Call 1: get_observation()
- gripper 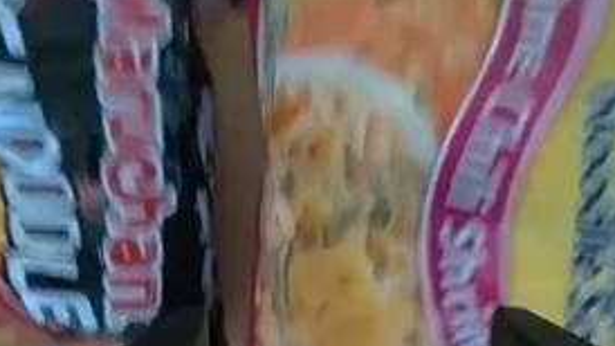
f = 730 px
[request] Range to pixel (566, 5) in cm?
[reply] The camera is separated from pixel (566, 5) by 15.6 cm.
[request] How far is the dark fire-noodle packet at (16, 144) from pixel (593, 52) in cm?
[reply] The distance of the dark fire-noodle packet at (16, 144) from pixel (593, 52) is about 12.8 cm.
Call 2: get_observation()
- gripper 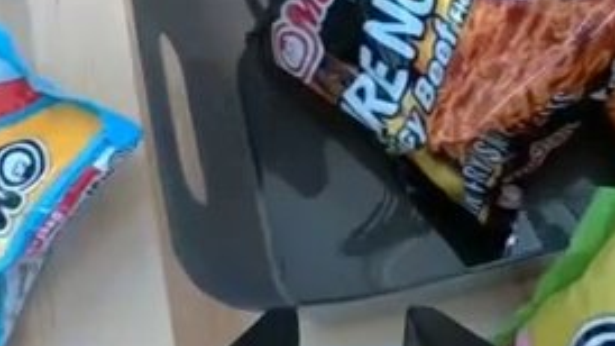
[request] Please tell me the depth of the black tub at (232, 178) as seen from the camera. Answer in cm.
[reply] The black tub at (232, 178) lies at roughly 27.8 cm from the camera.
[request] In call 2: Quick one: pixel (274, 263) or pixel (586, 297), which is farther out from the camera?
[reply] Comparing pixel (274, 263) and pixel (586, 297), the more distant object is pixel (274, 263).
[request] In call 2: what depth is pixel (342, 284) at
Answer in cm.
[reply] The distance from the camera to pixel (342, 284) comes out to 25.6 cm.
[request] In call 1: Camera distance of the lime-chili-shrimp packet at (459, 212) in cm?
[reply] The estimated depth of the lime-chili-shrimp packet at (459, 212) from the camera is 15.4 cm.
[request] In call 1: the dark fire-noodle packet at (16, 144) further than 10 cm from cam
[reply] Yep.
